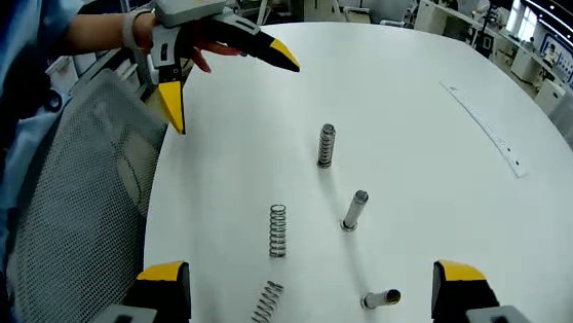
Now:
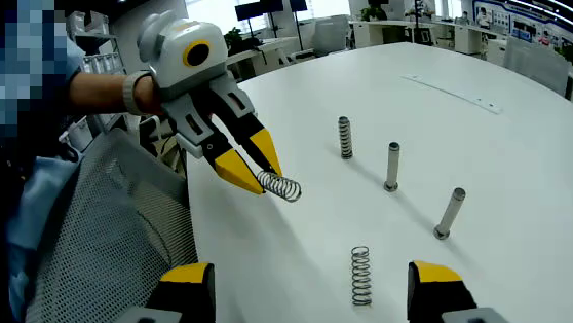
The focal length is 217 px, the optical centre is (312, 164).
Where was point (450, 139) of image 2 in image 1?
[450, 190]
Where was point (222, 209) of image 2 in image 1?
[183, 176]
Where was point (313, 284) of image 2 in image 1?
[226, 291]
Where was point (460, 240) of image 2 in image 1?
[383, 317]
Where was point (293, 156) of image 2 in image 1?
[272, 140]
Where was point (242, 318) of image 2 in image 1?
hidden
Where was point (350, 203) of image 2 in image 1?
[298, 225]
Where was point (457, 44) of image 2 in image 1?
[514, 65]
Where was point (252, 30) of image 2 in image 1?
out of view
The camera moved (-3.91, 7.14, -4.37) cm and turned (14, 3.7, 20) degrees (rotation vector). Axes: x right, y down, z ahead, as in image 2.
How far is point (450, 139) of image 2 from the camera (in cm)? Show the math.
In image 1: (450, 190)
Lens distortion: too large to triangulate
Depth ≈ 29.3 cm
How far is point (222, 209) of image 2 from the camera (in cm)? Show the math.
In image 1: (183, 176)
Lens distortion: too large to triangulate
Depth ≈ 26.0 cm
